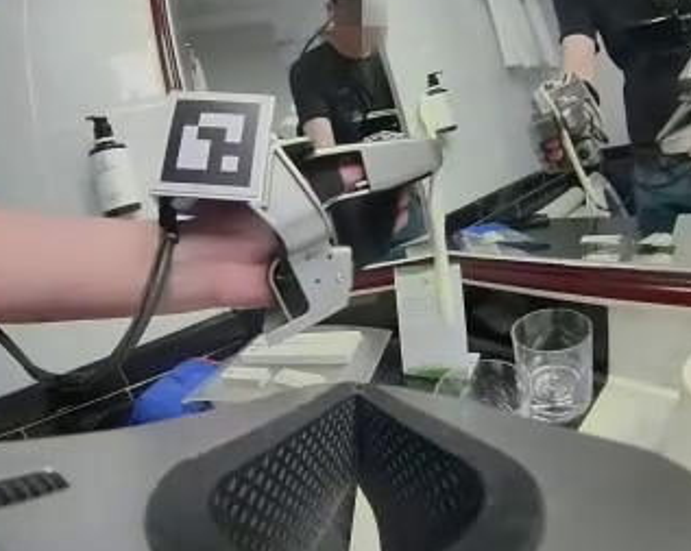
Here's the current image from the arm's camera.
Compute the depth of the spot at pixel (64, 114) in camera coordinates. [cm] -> 41.5 centimeters
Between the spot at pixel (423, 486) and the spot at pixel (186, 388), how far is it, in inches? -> 20.4 inches
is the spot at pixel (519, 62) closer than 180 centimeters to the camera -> yes
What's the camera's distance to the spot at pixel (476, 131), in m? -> 0.911 meters
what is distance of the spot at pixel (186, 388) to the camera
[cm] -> 50.2 centimeters
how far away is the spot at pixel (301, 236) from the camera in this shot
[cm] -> 17.7 centimeters
